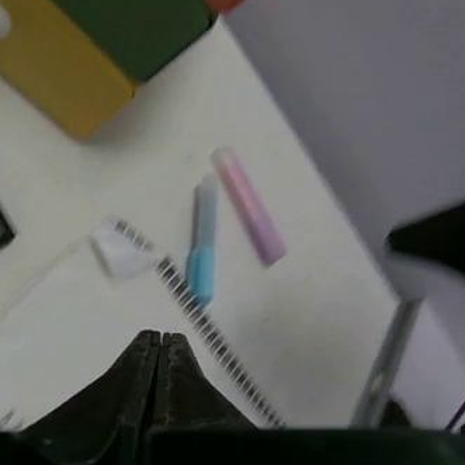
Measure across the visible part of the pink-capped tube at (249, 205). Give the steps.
Real size ~ 11.8 cm
Edges: (220, 147), (277, 260)
Size in the image = sqrt((277 - 220)**2 + (260 - 147)**2) = 127 px
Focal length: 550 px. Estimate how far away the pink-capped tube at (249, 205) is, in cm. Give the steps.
Distance from the camera = focal length * real size / size in the image = 550 * 11.8 / 127 = 51.1 cm
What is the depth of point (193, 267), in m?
0.440
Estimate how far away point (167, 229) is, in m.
0.449
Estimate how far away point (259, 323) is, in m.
0.492
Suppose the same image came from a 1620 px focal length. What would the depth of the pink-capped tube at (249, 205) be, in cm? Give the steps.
Distance from the camera = focal length * real size / size in the image = 1620 * 11.8 / 127 = 150.5 cm
